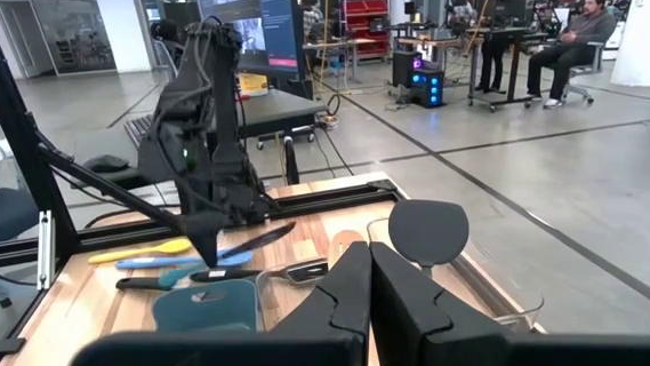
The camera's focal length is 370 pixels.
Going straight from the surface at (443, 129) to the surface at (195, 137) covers 393 cm.
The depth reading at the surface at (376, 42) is 625 cm.
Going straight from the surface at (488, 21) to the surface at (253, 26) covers 444 cm.
